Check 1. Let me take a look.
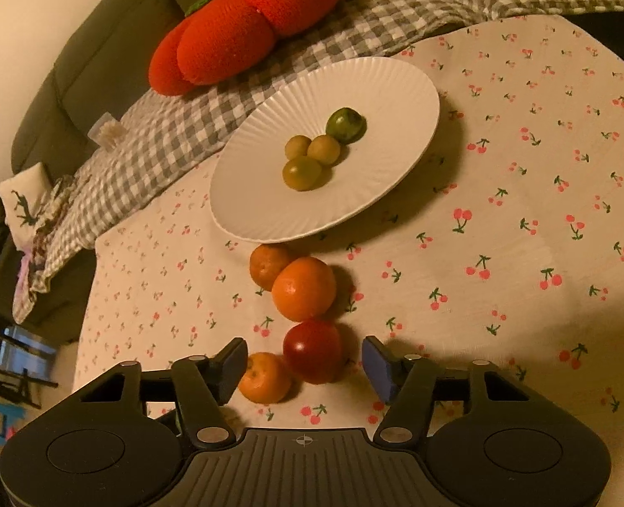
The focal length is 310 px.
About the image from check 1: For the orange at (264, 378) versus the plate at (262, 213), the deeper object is the plate.
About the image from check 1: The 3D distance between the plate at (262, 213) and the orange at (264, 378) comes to 5.1 in.
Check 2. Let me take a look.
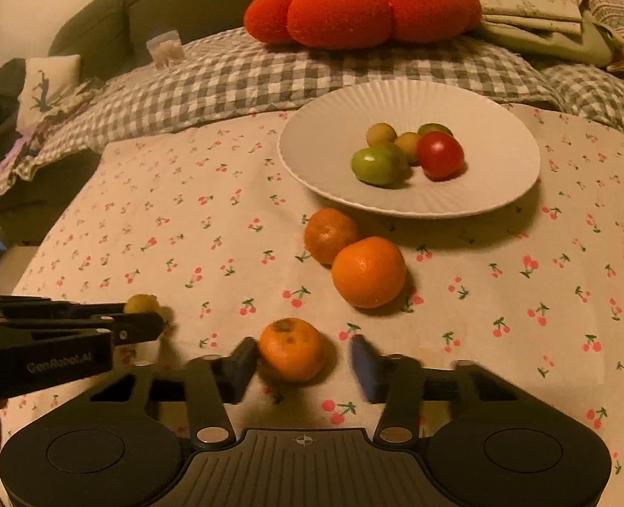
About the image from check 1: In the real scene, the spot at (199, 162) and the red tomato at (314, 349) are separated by 12.9 in, point to point.
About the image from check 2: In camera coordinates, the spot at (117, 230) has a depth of 11.2 in.
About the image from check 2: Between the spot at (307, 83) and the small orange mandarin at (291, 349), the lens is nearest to the small orange mandarin at (291, 349).
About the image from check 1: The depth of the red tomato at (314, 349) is 6.5 in.
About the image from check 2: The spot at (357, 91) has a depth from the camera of 11.5 in.
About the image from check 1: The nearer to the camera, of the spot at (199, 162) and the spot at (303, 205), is the spot at (303, 205).
